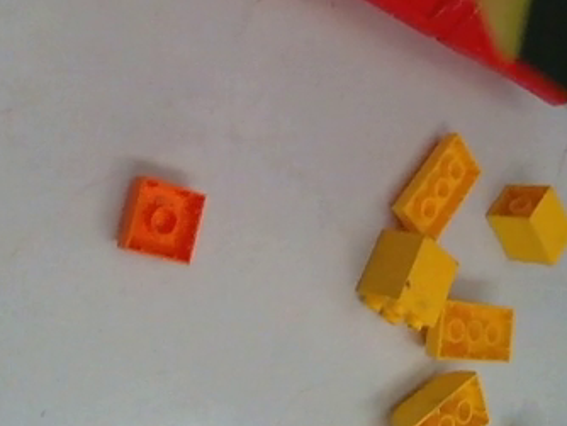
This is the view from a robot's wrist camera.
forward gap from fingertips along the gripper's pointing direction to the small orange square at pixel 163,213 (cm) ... 17.4
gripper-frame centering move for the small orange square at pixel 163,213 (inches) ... left 1.5; down 3.6
